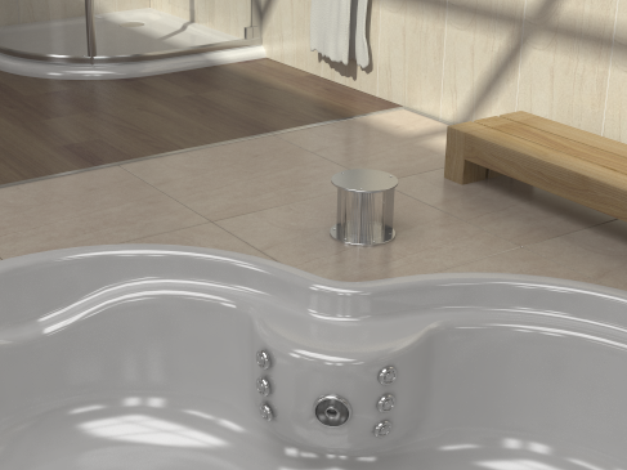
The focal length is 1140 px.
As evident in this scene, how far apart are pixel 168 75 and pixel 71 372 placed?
1701 millimetres

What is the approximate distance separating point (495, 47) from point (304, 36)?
0.93 metres

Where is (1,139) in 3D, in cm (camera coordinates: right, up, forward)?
(-90, 28, 324)

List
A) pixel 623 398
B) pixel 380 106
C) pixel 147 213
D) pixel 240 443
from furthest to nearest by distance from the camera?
pixel 380 106 → pixel 147 213 → pixel 240 443 → pixel 623 398

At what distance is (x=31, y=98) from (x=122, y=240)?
127 centimetres

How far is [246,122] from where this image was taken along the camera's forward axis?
3425 mm

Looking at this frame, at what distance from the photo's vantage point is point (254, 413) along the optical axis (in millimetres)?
2451

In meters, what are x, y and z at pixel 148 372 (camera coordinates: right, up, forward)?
(-0.37, -0.31, 2.51)

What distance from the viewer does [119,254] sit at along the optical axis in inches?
96.8

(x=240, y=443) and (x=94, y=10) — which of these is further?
(x=94, y=10)

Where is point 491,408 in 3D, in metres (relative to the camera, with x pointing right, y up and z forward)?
(0.37, -0.36, 2.41)

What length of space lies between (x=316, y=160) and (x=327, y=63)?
872 millimetres

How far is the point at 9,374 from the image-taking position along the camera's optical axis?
239 cm

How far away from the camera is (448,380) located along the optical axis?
2378mm

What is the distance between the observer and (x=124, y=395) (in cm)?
252

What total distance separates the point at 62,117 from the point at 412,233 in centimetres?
133

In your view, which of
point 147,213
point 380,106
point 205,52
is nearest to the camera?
point 147,213

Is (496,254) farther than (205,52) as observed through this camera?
No

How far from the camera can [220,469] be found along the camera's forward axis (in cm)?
242

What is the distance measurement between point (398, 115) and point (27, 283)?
149cm

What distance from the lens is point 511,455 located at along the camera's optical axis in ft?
7.93

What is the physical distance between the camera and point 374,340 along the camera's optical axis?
7.37 feet

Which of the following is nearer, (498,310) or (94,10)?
(498,310)
